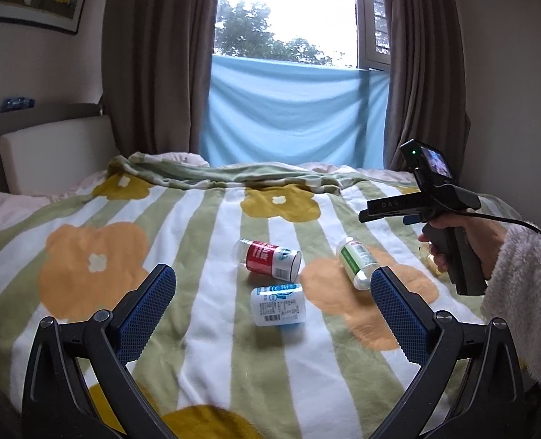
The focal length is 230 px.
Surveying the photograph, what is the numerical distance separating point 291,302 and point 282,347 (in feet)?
0.227

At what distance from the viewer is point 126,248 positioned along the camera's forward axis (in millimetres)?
485

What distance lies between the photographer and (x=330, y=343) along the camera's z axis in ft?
0.998

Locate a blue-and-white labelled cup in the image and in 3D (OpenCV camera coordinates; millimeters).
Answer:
(278,305), at (10, 123, 318)

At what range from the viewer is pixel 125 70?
2.856 feet

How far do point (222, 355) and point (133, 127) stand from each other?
4.001ft

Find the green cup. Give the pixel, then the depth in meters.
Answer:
(357, 262), 0.415 meters

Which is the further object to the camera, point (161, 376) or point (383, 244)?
point (383, 244)

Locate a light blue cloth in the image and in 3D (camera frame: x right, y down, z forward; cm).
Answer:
(293, 117), at (12.8, -56.2, 120.0)

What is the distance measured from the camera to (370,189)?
833mm

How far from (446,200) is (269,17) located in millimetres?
1446

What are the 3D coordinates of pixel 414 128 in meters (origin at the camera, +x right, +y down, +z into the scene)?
(0.849, -0.525, 1.110)

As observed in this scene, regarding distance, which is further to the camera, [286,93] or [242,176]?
[286,93]

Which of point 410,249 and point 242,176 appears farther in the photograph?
point 242,176

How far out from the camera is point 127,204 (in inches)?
25.85

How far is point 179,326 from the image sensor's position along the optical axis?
1.050 feet

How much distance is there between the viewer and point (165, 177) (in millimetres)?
824

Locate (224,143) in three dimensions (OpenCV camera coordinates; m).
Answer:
(-0.256, -0.417, 1.217)

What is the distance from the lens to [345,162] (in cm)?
131.5

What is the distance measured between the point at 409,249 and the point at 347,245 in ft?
0.671
